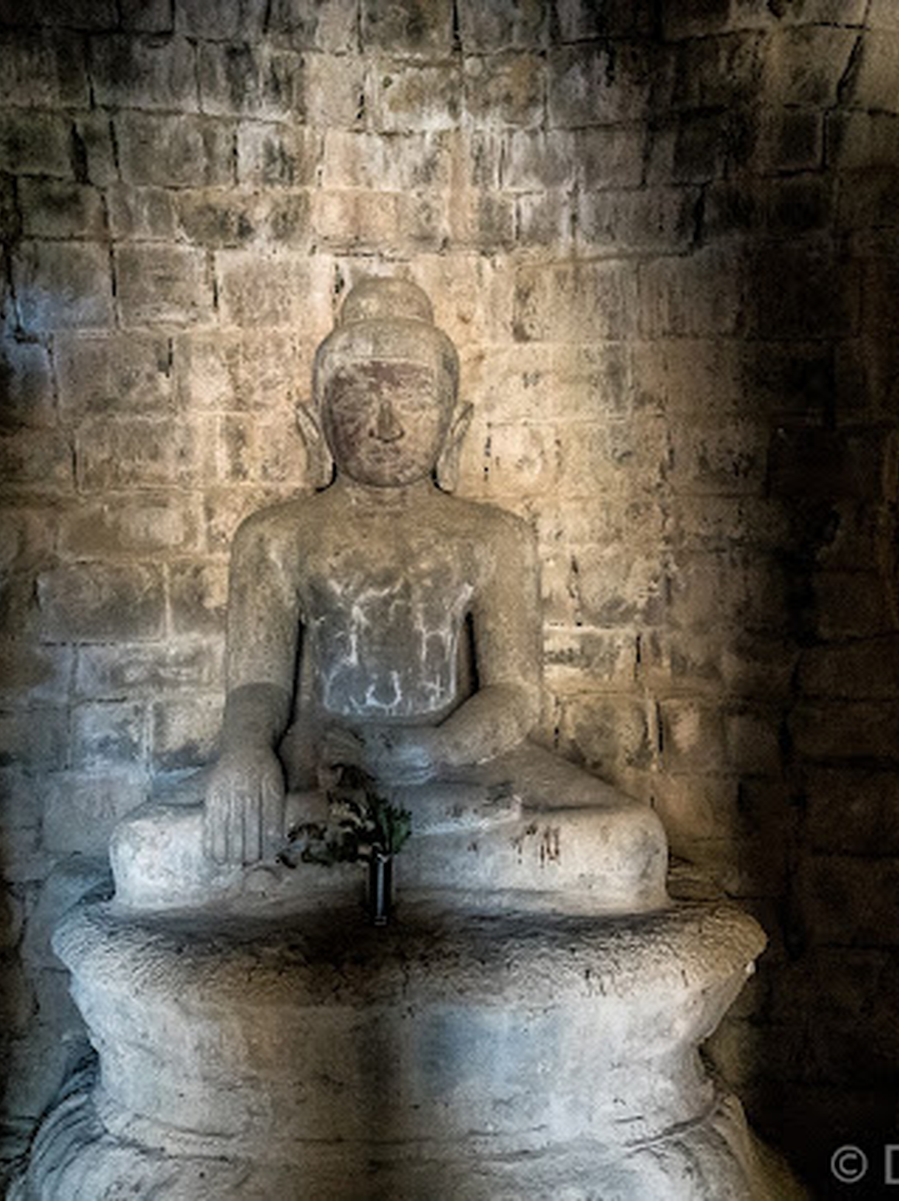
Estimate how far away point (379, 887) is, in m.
2.559
